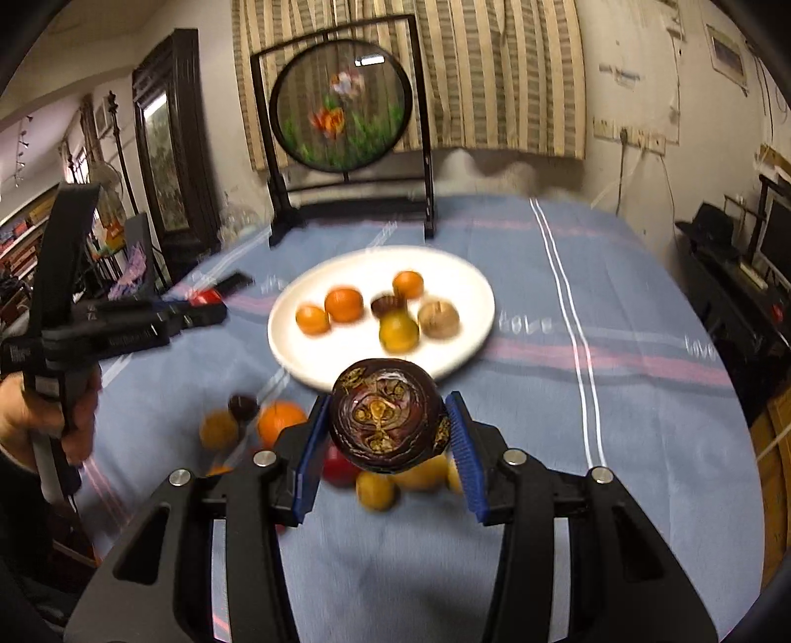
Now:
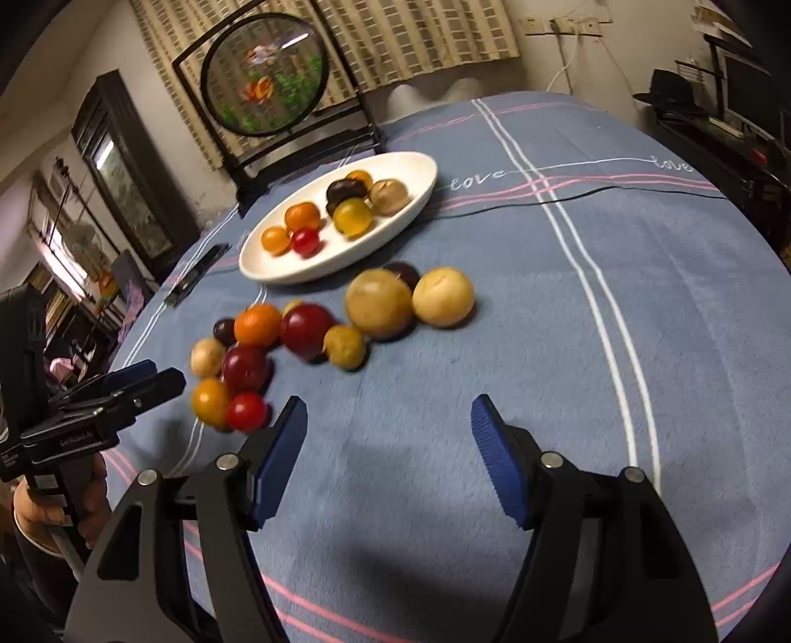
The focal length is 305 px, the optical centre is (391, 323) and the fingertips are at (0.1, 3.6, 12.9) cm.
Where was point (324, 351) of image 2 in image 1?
[354, 488]
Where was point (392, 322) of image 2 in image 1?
[426, 487]
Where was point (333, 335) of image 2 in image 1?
[367, 480]
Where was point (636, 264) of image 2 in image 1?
[636, 466]
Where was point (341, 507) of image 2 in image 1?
[355, 631]
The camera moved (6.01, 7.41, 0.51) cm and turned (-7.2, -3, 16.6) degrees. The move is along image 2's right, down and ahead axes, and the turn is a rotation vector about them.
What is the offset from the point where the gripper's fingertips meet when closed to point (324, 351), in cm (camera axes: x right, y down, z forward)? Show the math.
Match in image 1: (354, 488)
Lens distortion: too large to triangulate
Depth by eye ≈ 20.9 cm
Right of the camera = (x − centre x) × depth / focal length = (324 − 391) × 20.9 / 305 = -4.6 cm
Down from the camera = (y − centre y) × depth / focal length = (351 − 323) × 20.9 / 305 = 1.9 cm
Offset = (right, down, depth) − fingertips = (-4.6, 1.9, 20.9) − (0.1, 3.6, 12.9) = (-4.7, -1.7, 8.0) cm
If I closed now, would that point be between the fingertips? no
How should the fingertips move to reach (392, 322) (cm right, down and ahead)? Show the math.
Match in image 1: (426, 487)
Lens distortion: too large to triangulate
Depth by eye ≈ 18.8 cm
Right of the camera = (x − centre x) × depth / focal length = (392 − 391) × 18.8 / 305 = 0.1 cm
Down from the camera = (y − centre y) × depth / focal length = (322 − 323) × 18.8 / 305 = -0.1 cm
Offset = (right, down, depth) − fingertips = (0.1, -0.1, 18.8) − (0.1, 3.6, 12.9) = (0.0, -3.7, 5.9) cm
If I closed now, would that point be between the fingertips? no
